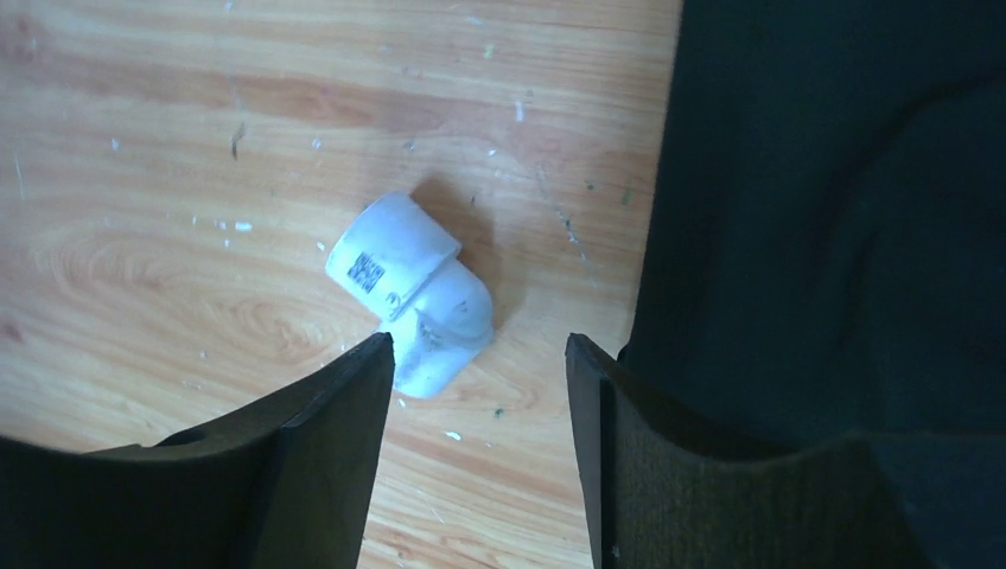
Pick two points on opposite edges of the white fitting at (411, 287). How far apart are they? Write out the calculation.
Real size ~ 6.0 cm
Edges: (365, 211), (460, 369)
Size in pixels = sqrt((460 - 365)**2 + (369 - 211)**2) = 184 px
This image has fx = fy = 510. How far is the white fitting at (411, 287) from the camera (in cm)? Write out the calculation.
Depth = focal length * real size / size in pixels = 510 * 6.0 / 184 = 16.6 cm
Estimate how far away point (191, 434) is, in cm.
7.9
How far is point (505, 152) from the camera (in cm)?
17.0
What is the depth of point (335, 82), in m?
0.18
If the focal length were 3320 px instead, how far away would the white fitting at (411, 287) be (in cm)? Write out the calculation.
Depth = focal length * real size / size in pixels = 3320 * 6.0 / 184 = 108.3 cm
